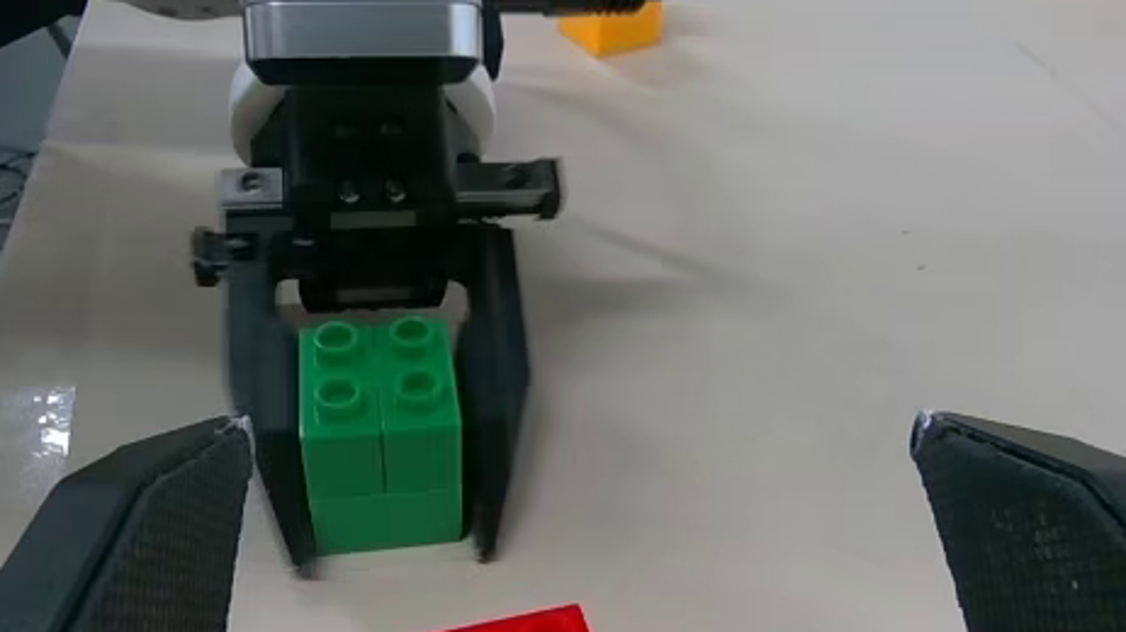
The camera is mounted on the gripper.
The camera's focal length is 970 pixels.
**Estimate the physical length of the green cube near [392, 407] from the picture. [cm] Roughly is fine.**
5 cm or so.

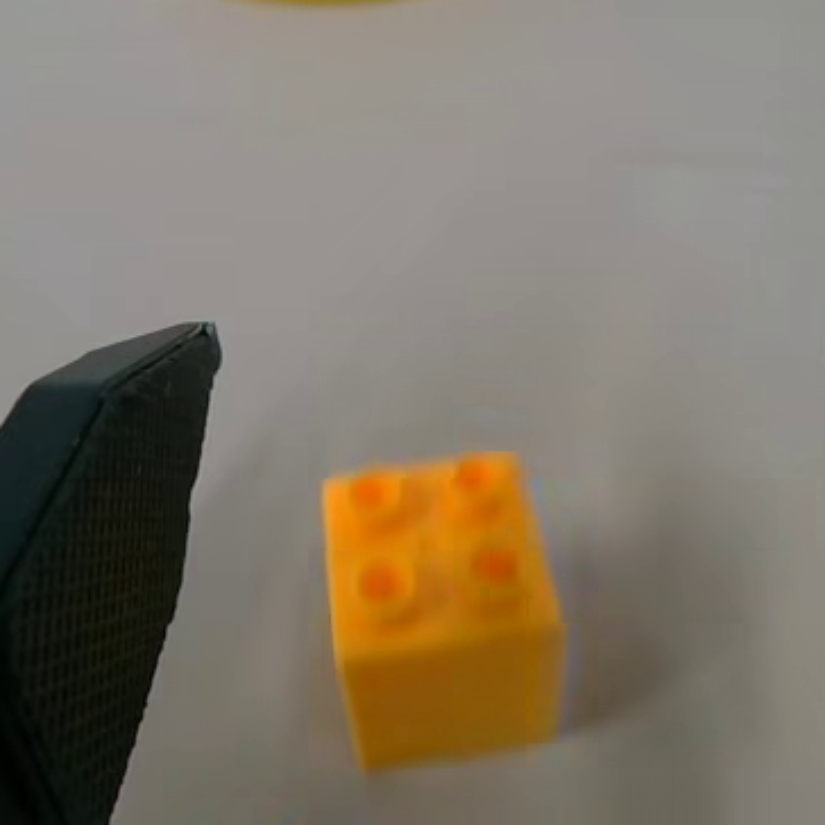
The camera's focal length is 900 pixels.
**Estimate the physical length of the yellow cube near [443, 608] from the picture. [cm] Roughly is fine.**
5 cm or so.

